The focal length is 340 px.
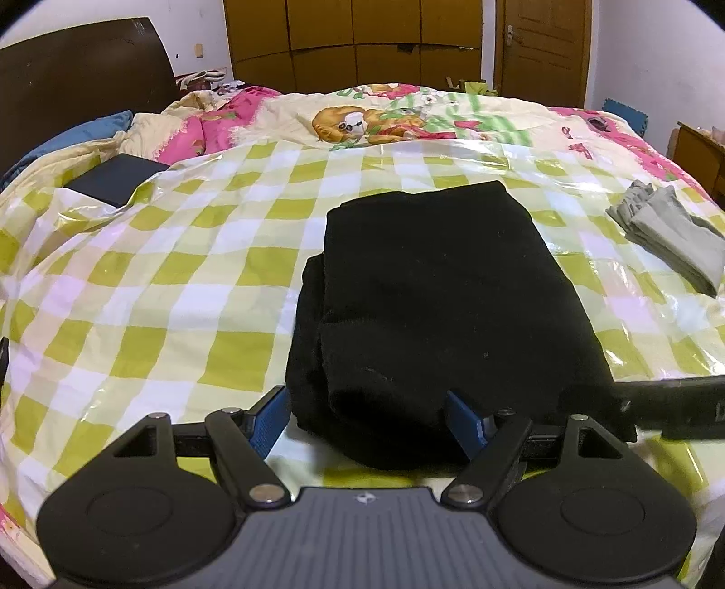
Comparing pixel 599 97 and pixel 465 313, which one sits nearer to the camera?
pixel 465 313

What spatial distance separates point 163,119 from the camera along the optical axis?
2.242 ft

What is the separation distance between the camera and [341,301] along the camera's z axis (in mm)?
205

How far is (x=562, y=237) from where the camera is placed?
0.349 meters

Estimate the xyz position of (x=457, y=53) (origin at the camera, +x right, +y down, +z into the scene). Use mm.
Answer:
(586, -1661, 1640)

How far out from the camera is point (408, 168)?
521mm

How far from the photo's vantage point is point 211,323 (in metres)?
0.271

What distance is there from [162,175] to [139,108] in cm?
71.6

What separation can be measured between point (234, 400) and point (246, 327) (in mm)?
69

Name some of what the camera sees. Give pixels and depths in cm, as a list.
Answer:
- checked sheet (190,281): 31.2 cm

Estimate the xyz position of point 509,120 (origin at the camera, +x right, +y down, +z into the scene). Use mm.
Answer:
(389, -523, 755)

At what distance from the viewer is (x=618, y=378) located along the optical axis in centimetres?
20.6

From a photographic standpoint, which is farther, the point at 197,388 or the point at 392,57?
the point at 392,57

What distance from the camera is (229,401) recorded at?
21.8cm

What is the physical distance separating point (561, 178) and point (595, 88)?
9.129ft

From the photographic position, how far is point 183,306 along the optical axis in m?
0.288

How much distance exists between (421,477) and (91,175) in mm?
738

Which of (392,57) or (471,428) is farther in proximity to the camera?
(392,57)
